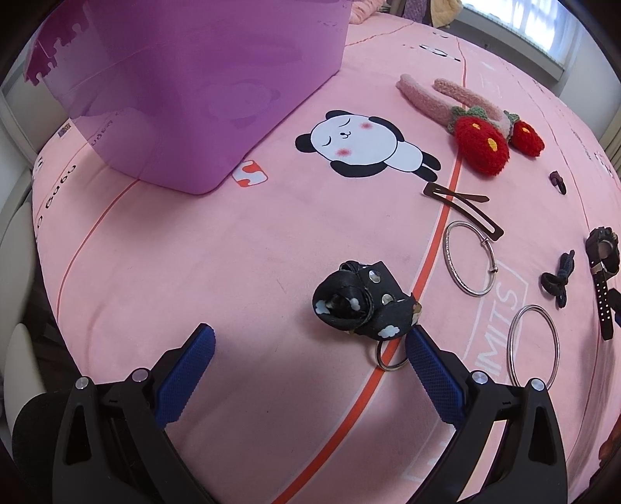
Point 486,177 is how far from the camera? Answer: 16.8 centimetres
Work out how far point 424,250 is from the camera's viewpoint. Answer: 13.8 centimetres
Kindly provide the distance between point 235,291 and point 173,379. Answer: 6.7 centimetres
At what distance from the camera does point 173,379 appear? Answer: 6.7 centimetres
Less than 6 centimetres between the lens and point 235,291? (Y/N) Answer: N
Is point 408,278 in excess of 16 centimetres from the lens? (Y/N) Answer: N
